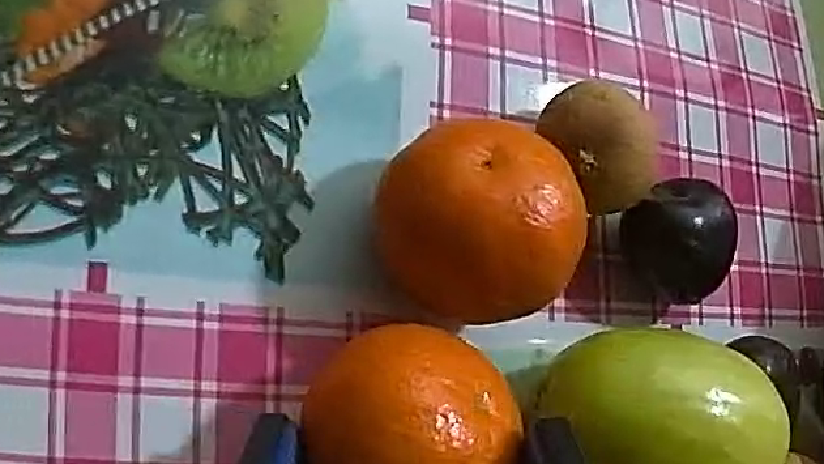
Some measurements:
**Question:** After turning the image 90 degrees counterclockwise, is the green fruit located at 682,428 above or below the small orange located at 478,209?
**Answer:** Above

**Question:** Is a small leftward camera yaw a good way to centre the green fruit located at 682,428?
**Answer:** No

**Question:** If you kept only the pixel columns with index below width / 2, would the tan fruit located at 594,122 still be visible?
**Answer:** No

**Question:** If the image were displayed upside down on a monitor, which of the small orange located at 478,209 or the green fruit located at 682,428 would a viewer see further up the screen?
**Answer:** The green fruit

